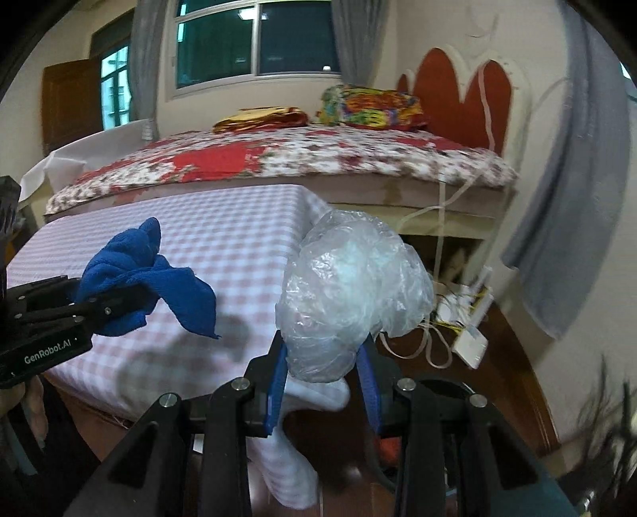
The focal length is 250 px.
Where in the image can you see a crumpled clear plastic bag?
(350, 290)

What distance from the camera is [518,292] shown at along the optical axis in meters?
0.638

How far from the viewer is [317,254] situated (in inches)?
4.35

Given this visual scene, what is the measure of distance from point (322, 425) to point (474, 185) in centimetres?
80.7

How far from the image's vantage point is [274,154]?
23.81 inches

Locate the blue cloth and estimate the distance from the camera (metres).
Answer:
(139, 275), 0.134 metres

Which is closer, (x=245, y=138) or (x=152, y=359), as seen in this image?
(x=152, y=359)

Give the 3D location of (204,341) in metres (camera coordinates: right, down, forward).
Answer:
(-0.115, 0.081, 0.217)

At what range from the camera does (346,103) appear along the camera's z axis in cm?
123.3

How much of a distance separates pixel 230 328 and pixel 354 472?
0.491 metres

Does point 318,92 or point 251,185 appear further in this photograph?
point 318,92

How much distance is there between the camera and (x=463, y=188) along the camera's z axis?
60.9 centimetres

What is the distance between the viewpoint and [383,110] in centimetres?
116.7

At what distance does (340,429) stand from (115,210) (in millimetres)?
907

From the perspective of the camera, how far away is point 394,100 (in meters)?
1.164

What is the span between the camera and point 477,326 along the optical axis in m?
0.761

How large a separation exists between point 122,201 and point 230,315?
0.715 meters

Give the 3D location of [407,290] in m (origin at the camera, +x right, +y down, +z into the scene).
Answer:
(0.038, 0.013, 0.099)

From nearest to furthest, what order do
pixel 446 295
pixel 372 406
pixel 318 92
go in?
pixel 372 406
pixel 446 295
pixel 318 92
